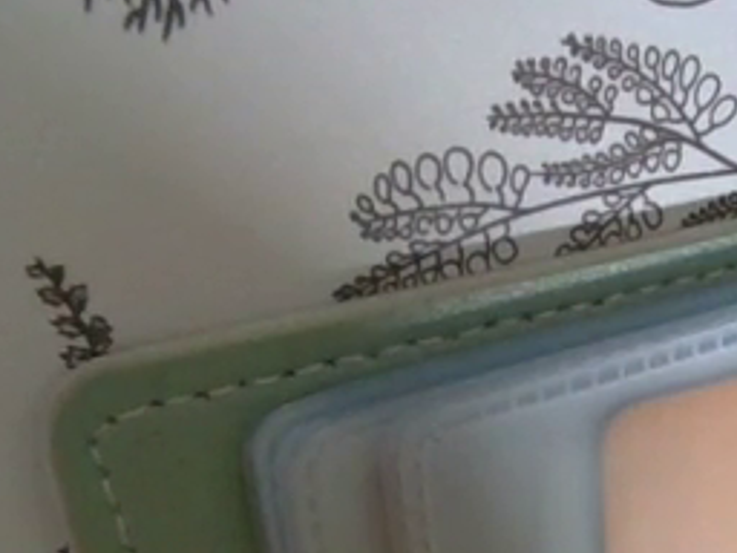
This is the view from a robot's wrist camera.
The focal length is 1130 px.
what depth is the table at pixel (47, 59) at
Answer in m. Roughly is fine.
0.07 meters
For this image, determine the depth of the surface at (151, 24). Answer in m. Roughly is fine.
0.07 meters
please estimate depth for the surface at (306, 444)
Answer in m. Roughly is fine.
0.08 meters
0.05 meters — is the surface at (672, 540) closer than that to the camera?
no
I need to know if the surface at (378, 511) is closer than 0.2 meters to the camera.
yes
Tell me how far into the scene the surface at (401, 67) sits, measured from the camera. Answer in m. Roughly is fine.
0.08 meters
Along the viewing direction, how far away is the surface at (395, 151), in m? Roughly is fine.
0.08 meters
